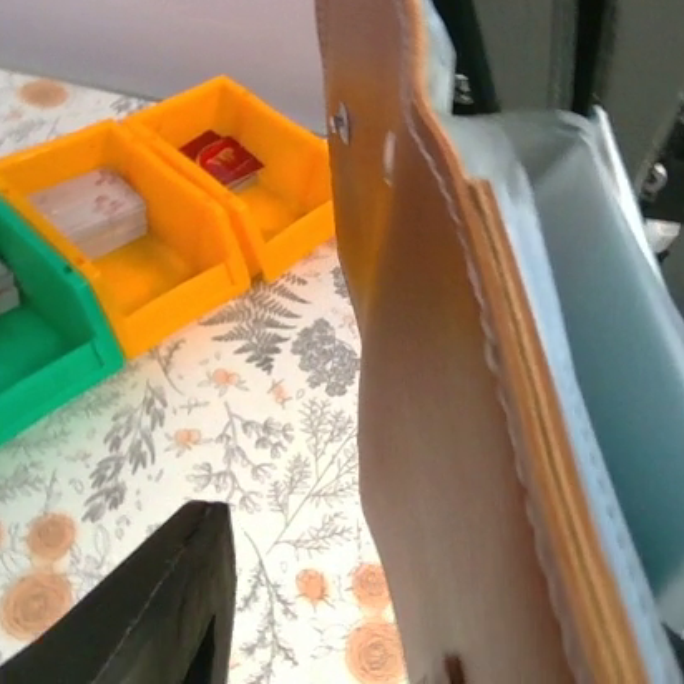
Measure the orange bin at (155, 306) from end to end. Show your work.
Real size ≈ 18.3 cm
Edges: (59, 138), (200, 315)
Size in the image = √((200 − 59)² + (315 − 138)²) = 226 px
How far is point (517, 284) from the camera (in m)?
0.062
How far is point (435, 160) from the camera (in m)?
0.073
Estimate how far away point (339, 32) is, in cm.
11.3
